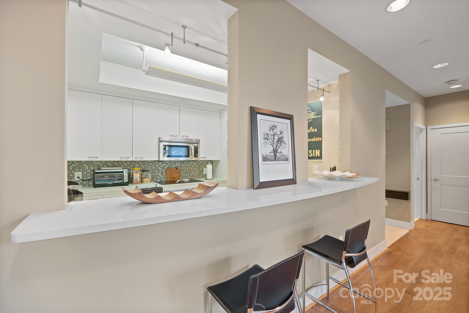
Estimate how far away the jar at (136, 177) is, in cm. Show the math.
Opposite edges: (136, 167), (136, 184)
True span ≈ 28.9 cm
Span in pixels = 184 − 167 = 17 px
Focal length ≈ 200 px
Depth = focal length × true span / span in pixels = 200 × 28.9 / 17 = 340.0 cm
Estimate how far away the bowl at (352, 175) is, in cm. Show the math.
Opposite edges: (347, 176), (359, 176)
True span ≈ 13.2 cm
Span in pixels = 359 − 347 = 12 px
Depth = focal length × true span / span in pixels = 200 × 13.2 / 12 = 220.0 cm
